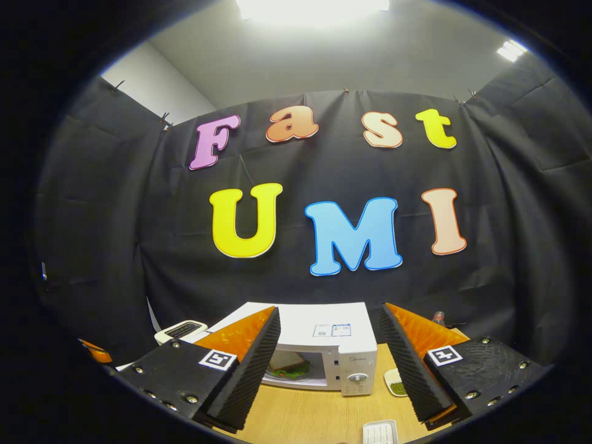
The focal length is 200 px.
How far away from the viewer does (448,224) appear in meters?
0.604

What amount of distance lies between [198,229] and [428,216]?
3.044 ft

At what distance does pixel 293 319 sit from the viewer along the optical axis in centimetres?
48.0

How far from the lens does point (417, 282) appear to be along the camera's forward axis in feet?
1.980

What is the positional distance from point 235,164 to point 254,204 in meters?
0.219

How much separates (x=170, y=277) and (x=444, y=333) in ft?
3.164

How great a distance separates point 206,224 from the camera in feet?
2.450

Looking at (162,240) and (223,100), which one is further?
(223,100)

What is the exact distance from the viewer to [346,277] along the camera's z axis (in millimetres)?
672

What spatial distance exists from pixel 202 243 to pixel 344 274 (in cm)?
57.6

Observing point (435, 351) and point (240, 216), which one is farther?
point (240, 216)

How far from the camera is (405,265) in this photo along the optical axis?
63.2cm

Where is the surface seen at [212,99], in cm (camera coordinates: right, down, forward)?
(-109.4, -166.4, 178.2)

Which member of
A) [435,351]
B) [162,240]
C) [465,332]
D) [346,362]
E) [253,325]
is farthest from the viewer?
[162,240]

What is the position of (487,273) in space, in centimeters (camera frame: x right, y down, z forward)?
(77.1, 24.3, 48.6)

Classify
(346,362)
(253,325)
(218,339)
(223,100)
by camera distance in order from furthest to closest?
(223,100)
(346,362)
(253,325)
(218,339)

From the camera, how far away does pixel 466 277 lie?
0.535 meters

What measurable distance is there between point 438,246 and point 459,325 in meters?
0.422

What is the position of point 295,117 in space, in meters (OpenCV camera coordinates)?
(-0.019, -0.521, 0.755)

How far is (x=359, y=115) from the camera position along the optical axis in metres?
0.735

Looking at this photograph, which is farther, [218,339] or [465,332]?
[465,332]

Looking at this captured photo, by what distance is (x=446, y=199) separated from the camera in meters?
0.616

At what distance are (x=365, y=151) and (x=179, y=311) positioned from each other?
1134mm
